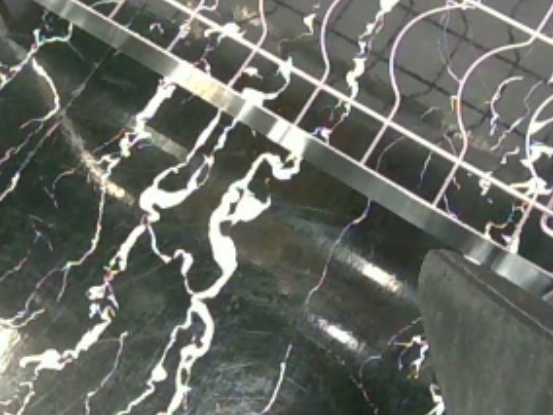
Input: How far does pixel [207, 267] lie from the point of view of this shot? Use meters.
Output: 0.402 m
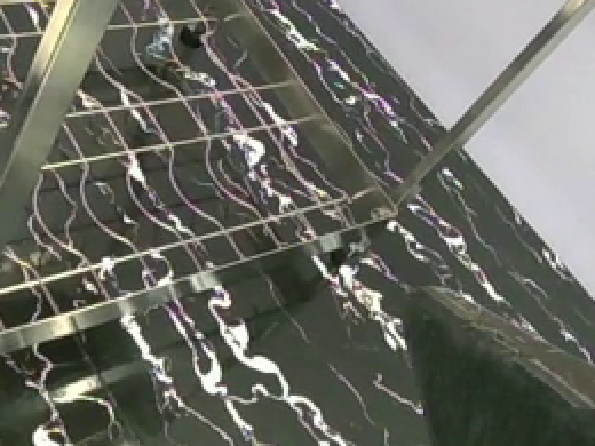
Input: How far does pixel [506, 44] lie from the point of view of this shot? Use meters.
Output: 0.928 m
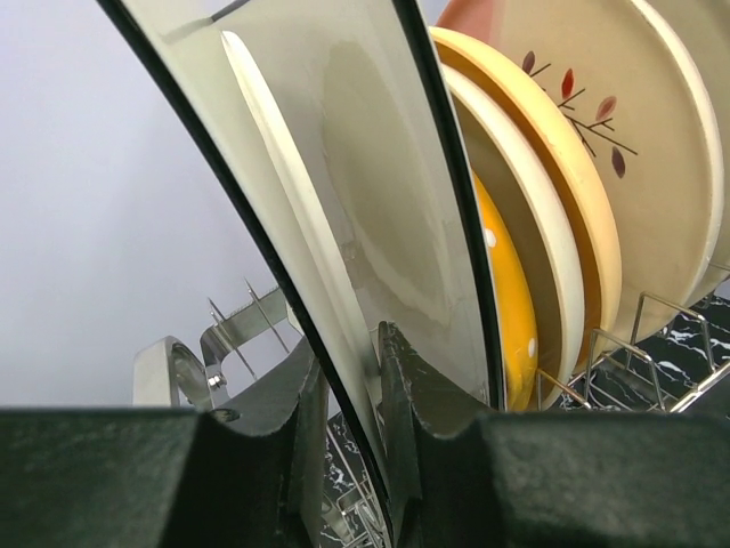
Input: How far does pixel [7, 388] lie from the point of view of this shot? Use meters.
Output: 0.482 m
